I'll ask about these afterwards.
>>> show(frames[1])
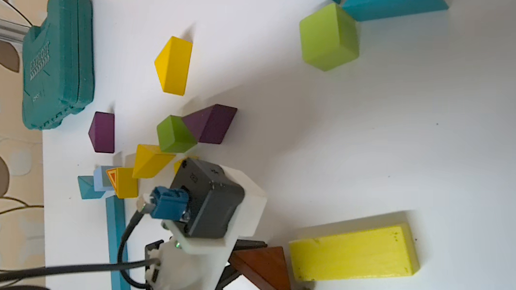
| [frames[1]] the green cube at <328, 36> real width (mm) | 39 |
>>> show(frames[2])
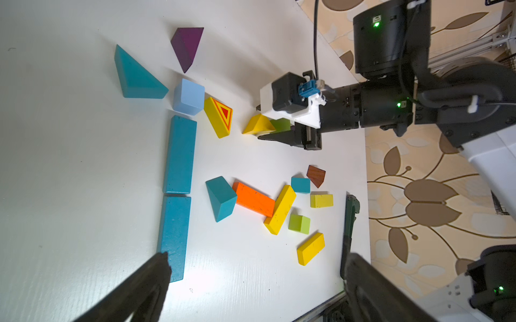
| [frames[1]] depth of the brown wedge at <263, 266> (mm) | 261 |
